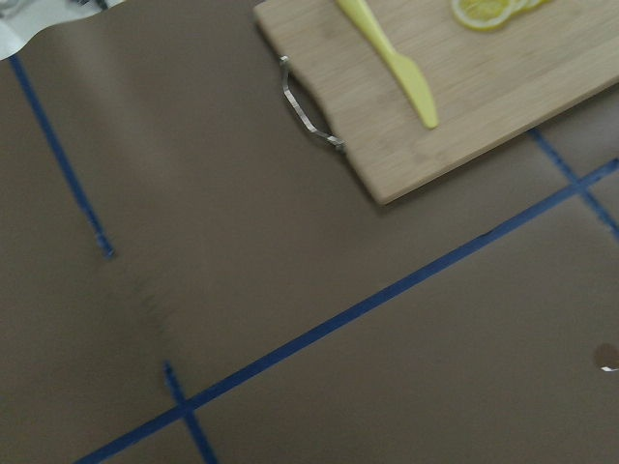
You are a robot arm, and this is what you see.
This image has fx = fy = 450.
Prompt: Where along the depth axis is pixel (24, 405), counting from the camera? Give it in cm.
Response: I'd say 36.9 cm.

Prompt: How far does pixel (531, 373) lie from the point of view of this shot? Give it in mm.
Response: The depth is 358 mm.

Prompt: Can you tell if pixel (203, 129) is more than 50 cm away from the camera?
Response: no

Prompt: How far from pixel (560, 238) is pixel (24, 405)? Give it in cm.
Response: ~46.9 cm

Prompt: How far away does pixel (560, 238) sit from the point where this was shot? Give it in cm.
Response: Roughly 38.2 cm from the viewpoint.

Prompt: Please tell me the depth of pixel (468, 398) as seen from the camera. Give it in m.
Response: Pixel (468, 398) sits about 0.356 m away.

